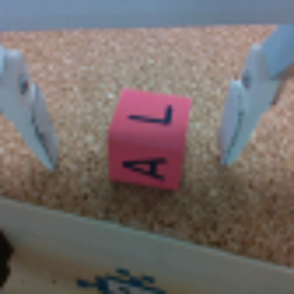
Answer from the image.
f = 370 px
Do you know how wide the pink block is, in cm? Reply in plain English.
=> Edge to edge, the pink block spans 3.3 cm.
